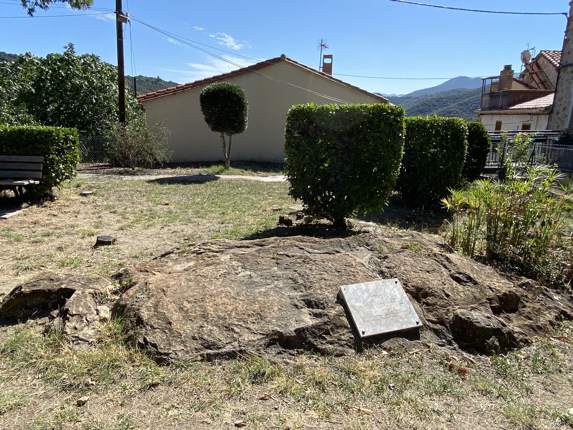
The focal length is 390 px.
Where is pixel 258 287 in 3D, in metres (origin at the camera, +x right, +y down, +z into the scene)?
(-0.25, 0.64, 3.50)

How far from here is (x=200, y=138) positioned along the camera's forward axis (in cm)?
1836

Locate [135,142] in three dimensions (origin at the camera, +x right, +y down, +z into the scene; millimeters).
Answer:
(-5720, -2756, 14914)

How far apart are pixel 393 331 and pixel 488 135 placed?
8.66 meters

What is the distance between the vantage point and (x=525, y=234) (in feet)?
14.9

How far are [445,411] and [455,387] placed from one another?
296mm

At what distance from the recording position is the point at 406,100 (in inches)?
3054

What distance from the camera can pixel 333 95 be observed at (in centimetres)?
1878

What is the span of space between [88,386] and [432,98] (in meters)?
74.1

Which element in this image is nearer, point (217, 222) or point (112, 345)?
point (112, 345)

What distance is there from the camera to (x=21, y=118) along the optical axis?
47.7 feet

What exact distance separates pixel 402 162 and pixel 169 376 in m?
7.17

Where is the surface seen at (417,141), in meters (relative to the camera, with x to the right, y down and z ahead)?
(2.81, -1.59, 8.48)

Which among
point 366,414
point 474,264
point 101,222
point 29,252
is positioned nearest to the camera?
point 366,414

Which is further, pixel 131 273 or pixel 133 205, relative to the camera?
pixel 133 205

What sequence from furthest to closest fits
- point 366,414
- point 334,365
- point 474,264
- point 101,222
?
point 101,222 → point 474,264 → point 334,365 → point 366,414

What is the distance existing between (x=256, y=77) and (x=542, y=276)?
1629cm

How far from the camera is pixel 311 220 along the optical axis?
6.82 m

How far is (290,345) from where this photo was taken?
9.84 ft

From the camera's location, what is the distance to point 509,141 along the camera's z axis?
42.5 feet

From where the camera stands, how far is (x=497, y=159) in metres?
13.8

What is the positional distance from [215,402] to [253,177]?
1203 centimetres

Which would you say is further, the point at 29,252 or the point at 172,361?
the point at 29,252
